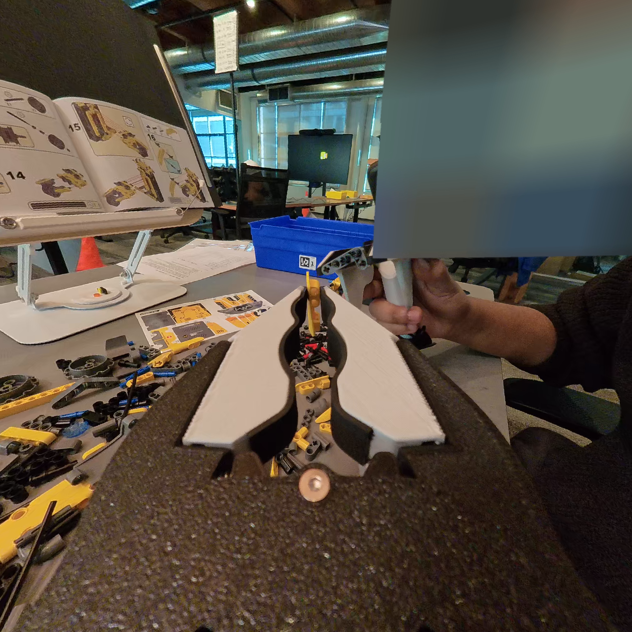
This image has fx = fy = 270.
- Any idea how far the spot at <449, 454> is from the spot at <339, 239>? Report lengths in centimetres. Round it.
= 52
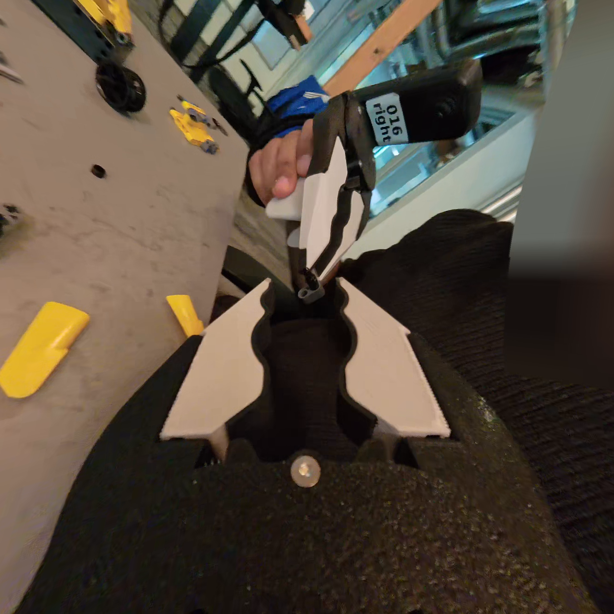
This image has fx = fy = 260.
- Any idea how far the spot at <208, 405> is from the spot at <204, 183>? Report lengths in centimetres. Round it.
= 28
